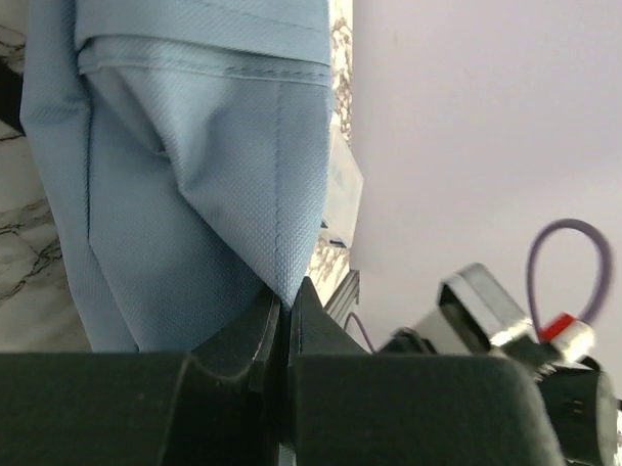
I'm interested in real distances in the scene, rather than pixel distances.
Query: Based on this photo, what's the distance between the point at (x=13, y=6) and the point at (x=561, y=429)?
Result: about 37.8 centimeters
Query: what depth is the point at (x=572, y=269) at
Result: about 76.6 centimeters
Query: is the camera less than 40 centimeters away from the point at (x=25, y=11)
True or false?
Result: true
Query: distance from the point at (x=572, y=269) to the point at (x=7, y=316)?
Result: about 86.6 centimeters
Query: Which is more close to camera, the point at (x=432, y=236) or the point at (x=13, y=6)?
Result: the point at (x=13, y=6)
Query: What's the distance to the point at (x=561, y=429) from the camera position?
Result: about 23.4 centimeters
